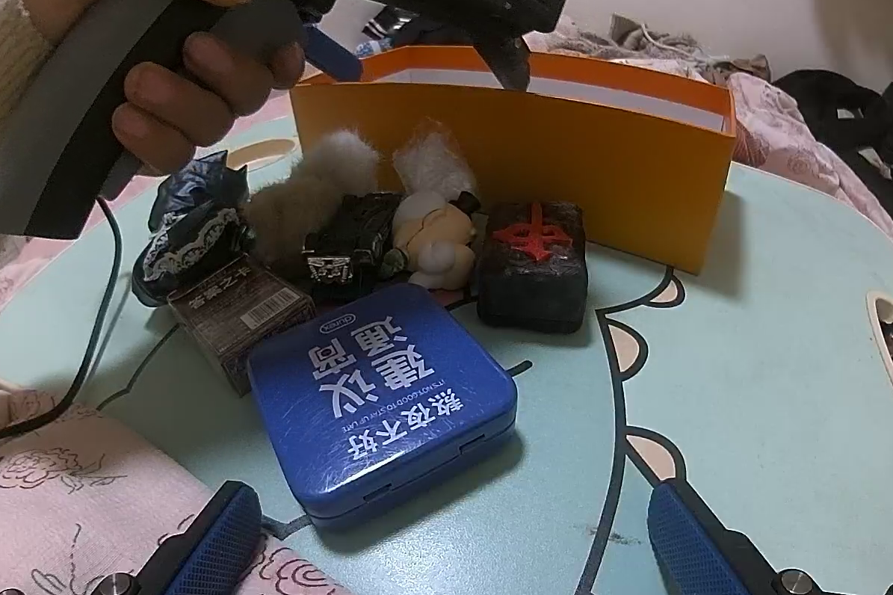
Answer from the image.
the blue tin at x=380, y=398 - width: 67 mm
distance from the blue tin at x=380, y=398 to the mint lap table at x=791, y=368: 164 mm
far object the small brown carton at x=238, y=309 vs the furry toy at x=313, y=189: the furry toy
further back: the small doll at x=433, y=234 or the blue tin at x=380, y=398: the small doll
